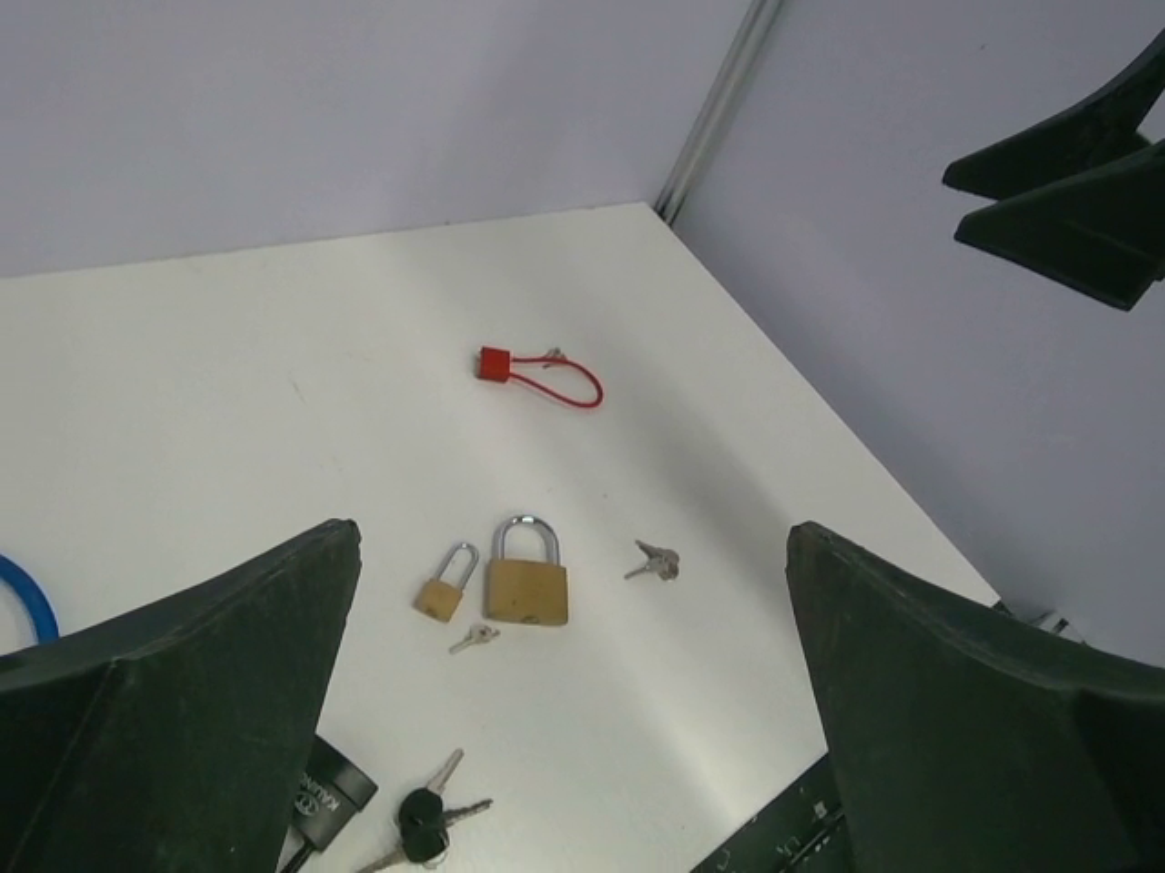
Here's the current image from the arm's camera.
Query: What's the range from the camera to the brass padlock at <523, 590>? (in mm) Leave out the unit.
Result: 578
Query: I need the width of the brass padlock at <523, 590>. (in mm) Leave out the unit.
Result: 65
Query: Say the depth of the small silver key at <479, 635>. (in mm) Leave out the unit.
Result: 558
